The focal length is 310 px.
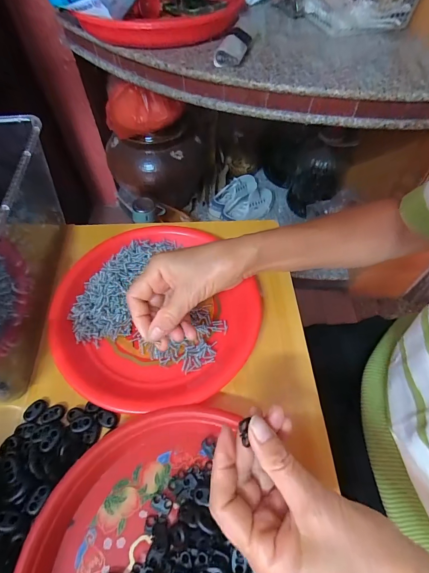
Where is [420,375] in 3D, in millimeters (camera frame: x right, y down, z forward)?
(182, 78, 281)

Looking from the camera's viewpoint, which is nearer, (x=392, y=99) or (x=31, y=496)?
(x=31, y=496)

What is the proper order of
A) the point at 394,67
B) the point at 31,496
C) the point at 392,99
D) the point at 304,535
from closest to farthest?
the point at 304,535
the point at 31,496
the point at 392,99
the point at 394,67

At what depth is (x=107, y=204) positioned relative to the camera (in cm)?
127.6

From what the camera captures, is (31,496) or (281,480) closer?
(281,480)

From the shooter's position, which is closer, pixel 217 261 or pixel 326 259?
pixel 217 261

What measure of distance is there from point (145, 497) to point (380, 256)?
338 millimetres

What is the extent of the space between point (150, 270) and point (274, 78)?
43.7 centimetres

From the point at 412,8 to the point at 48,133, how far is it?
97.9cm

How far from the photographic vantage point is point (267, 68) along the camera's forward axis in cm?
54.2

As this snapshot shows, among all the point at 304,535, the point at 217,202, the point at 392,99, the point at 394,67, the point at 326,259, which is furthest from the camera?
the point at 217,202

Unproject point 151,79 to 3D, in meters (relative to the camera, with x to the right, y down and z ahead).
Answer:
(-0.123, -0.404, 0.589)

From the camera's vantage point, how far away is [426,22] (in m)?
0.58

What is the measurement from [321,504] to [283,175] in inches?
42.04

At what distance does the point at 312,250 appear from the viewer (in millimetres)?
324

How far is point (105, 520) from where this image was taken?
27.1 cm

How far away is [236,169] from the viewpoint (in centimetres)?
113.0

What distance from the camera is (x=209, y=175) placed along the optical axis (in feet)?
3.48

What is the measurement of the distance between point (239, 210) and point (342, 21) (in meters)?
0.53

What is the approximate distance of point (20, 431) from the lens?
304 mm

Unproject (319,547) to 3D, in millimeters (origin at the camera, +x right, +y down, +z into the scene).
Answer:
(59, 145, 182)

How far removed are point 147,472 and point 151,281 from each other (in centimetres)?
17.2

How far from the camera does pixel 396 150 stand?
28.22 inches
